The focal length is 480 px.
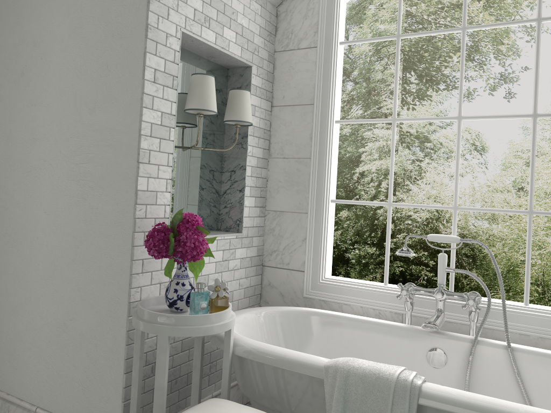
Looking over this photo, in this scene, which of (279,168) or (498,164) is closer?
(279,168)

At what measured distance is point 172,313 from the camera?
2.11 meters

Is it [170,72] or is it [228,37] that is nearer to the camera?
[170,72]

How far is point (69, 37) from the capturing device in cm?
258

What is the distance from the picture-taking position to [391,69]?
815cm

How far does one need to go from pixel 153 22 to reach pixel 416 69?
21.1 ft

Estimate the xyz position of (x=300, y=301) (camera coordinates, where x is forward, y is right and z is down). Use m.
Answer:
(3.16, 0.17, 0.76)

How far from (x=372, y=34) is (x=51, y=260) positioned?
7.16 meters

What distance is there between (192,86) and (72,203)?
0.88 m

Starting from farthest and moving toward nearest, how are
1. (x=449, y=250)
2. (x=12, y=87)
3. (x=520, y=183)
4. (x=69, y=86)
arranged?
(x=449, y=250) > (x=520, y=183) > (x=12, y=87) > (x=69, y=86)

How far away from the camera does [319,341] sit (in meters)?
2.73

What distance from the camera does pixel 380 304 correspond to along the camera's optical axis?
2.89 m

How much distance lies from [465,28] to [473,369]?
73.3 inches

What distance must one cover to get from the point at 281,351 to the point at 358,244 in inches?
254

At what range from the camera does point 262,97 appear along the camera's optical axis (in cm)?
323

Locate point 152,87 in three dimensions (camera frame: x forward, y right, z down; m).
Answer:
(2.33, -0.60, -0.48)

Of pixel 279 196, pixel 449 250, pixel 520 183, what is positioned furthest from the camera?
pixel 449 250

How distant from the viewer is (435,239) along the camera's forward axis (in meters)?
2.58

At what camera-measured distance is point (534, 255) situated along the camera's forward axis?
6.97 m

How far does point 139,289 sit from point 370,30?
7260 mm

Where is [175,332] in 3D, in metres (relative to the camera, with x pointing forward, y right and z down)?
(1.90, -0.40, 0.58)

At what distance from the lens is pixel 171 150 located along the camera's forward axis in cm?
247

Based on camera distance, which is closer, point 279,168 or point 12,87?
point 12,87
